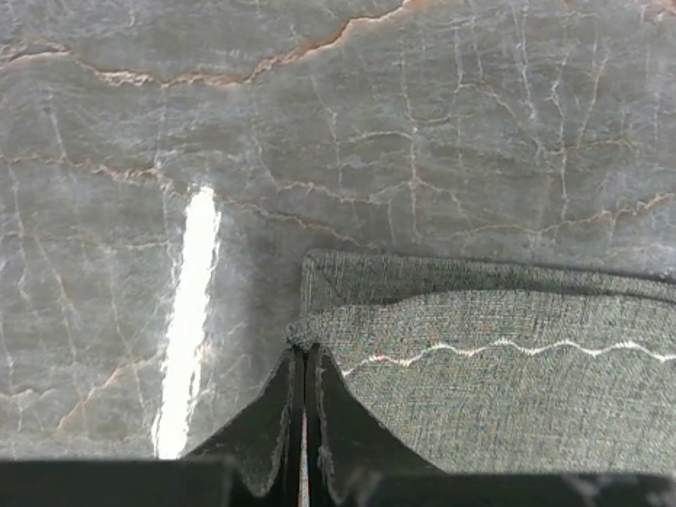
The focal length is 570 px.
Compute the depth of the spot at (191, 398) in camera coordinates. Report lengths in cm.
18.3 cm.

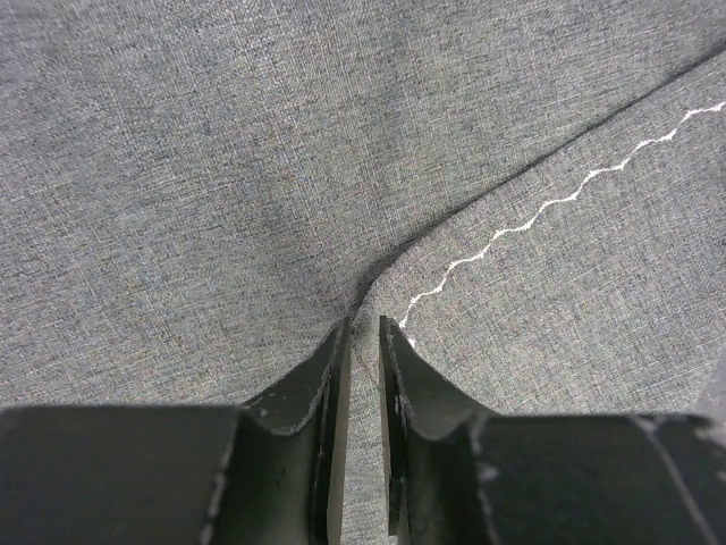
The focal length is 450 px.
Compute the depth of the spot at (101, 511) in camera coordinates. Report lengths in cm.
3.0 cm.

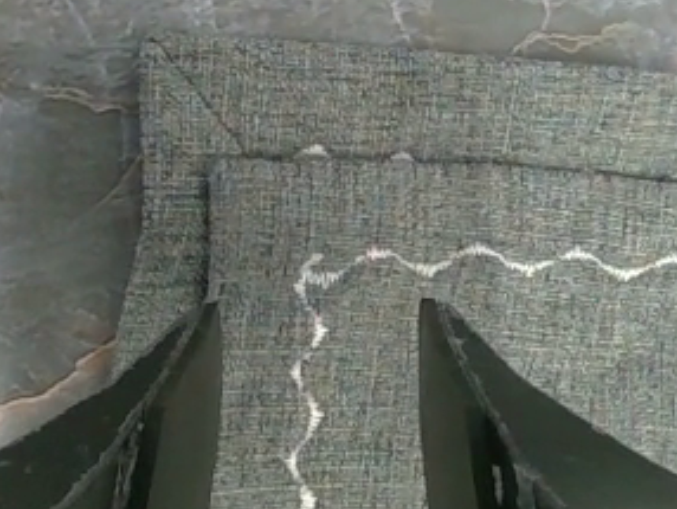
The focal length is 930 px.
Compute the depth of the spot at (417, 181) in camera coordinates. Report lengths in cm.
17.9 cm.

